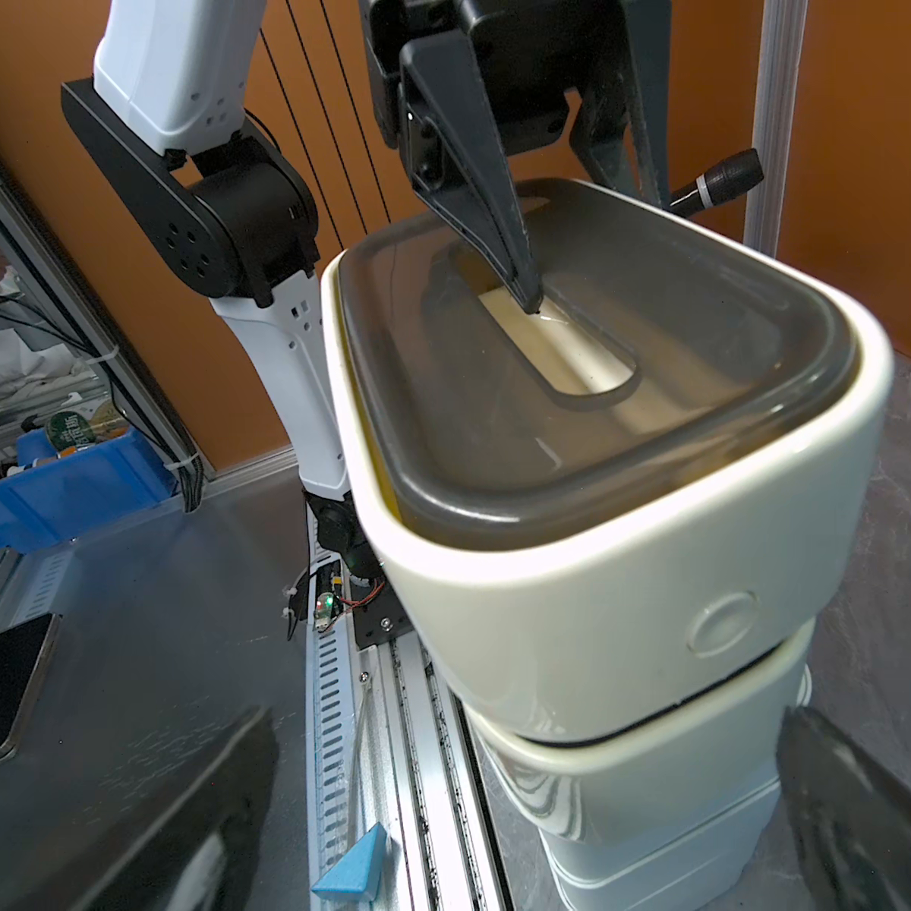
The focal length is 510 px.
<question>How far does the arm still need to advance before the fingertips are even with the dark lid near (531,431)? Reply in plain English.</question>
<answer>Looking down the gripper's axis, the fingertips are behind the dark lid near (531,431) by 3.0 centimetres.</answer>
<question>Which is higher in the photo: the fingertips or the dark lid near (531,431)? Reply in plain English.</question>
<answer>The dark lid near (531,431) is higher in the photo.</answer>
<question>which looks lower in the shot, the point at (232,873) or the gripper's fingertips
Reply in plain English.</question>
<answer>In the shot, the point at (232,873) appears lower than the gripper's fingertips.</answer>
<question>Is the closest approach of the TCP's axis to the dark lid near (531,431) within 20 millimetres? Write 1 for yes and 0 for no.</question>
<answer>0</answer>
